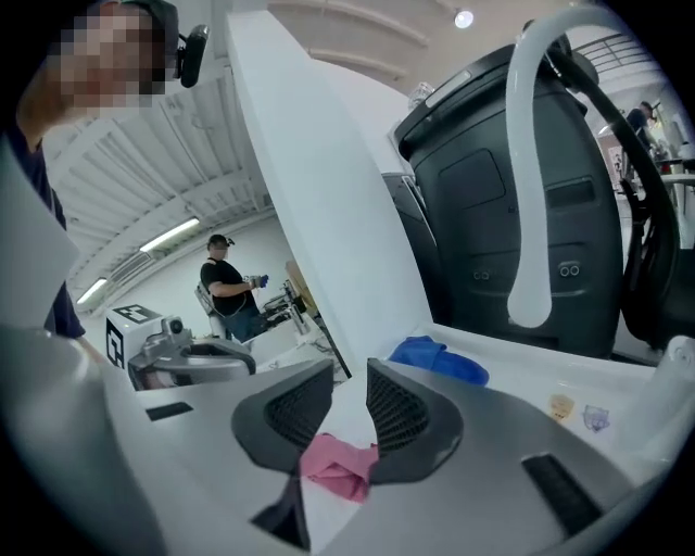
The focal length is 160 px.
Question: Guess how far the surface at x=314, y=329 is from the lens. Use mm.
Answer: Close to 681 mm.

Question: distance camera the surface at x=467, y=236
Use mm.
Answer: 389 mm or so.

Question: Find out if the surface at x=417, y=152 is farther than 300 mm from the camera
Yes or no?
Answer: Yes.

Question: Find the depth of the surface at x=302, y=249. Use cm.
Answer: Estimated at 29.7 cm.

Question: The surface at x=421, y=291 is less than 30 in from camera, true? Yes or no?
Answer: Yes.

